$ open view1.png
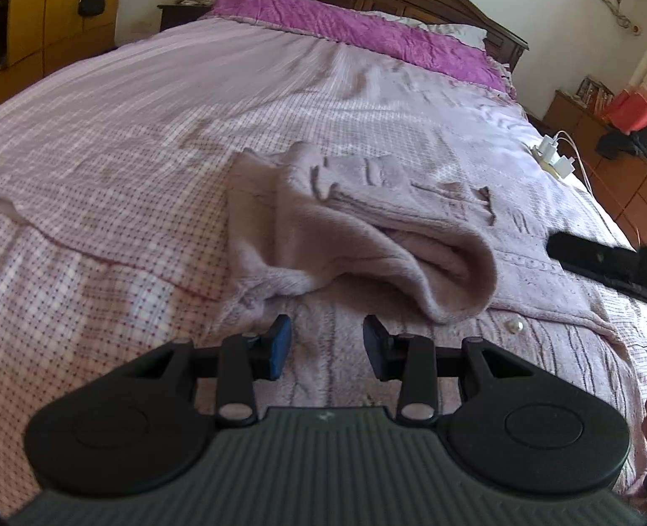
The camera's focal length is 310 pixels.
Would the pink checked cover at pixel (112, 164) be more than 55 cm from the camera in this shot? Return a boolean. False
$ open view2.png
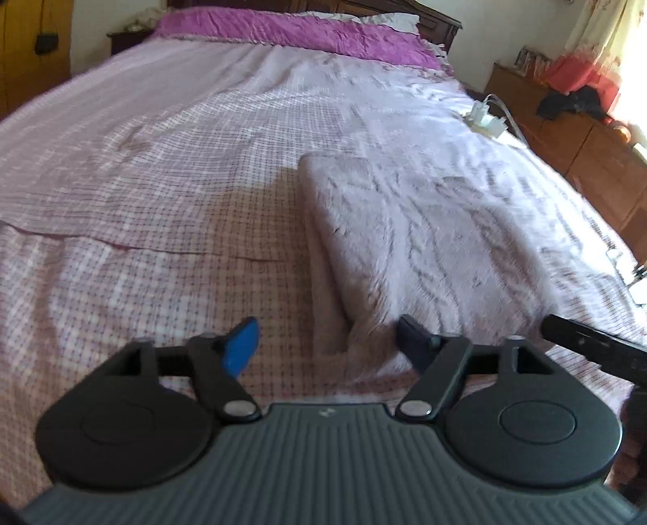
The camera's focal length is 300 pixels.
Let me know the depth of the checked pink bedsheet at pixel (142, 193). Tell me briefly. It's about 23.9 cm away.
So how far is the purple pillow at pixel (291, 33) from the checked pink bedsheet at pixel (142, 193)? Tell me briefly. Around 140.6 cm, point to point.
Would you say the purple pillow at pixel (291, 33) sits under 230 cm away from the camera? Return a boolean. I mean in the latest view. True
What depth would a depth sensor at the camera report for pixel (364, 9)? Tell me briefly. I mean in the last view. 157.4 cm or so.
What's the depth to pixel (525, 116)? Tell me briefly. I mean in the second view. 170.5 cm, roughly.
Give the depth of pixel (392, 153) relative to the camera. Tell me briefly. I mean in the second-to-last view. It's about 38.9 cm away.
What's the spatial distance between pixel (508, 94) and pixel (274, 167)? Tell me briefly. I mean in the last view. Roughly 243.5 cm.
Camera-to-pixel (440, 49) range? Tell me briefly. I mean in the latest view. It's roughly 164.9 cm from the lens.
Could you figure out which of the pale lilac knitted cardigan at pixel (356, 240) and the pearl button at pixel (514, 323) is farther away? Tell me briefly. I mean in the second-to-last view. The pearl button is further away.
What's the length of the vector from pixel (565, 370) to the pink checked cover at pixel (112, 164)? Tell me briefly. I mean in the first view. It comes to 45.9 cm.
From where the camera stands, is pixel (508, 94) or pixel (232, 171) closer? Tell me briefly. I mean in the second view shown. Pixel (232, 171) is closest.
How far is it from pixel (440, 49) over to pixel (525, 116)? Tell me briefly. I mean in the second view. Roughly 78.9 cm.
